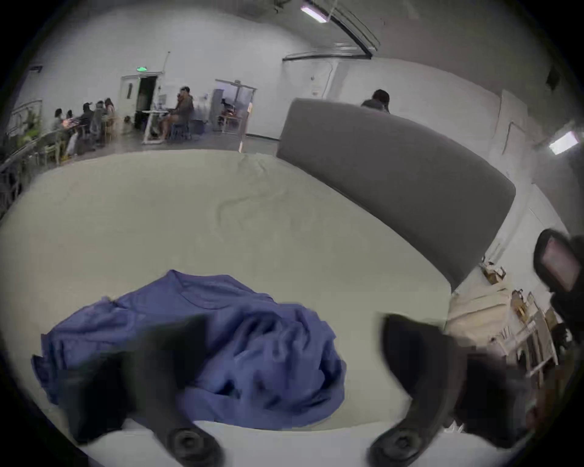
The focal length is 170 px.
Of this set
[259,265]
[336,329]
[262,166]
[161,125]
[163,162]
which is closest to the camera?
[336,329]

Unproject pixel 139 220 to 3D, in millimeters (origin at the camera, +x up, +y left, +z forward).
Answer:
(33, 370, 314)

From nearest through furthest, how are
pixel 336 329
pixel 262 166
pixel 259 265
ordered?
pixel 336 329 → pixel 259 265 → pixel 262 166

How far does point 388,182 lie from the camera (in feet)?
2.332

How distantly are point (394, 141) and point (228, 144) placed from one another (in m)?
4.488

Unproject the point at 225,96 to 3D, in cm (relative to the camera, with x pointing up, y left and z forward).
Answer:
(516.6, 249.5, 486.6)

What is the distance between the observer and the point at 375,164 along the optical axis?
2.428ft

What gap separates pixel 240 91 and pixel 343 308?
25.090ft

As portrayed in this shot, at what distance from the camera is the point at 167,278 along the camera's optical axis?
22.8cm

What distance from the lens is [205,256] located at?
0.311 m

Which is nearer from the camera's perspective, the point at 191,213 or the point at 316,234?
the point at 191,213

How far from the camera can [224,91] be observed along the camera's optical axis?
4666 millimetres

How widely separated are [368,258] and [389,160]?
51.9 centimetres

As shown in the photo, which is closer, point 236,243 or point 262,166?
point 236,243

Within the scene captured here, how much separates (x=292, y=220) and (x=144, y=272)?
0.409 meters

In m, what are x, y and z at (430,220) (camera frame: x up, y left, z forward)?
(0.057, -0.593, 0.591)

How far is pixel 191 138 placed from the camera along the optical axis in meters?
3.699

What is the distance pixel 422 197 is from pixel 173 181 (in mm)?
991

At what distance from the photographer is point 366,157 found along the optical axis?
0.767 m

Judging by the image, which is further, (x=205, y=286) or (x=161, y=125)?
(x=161, y=125)

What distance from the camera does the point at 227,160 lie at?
86.9 centimetres

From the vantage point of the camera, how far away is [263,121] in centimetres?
634.7

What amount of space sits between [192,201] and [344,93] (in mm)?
8523
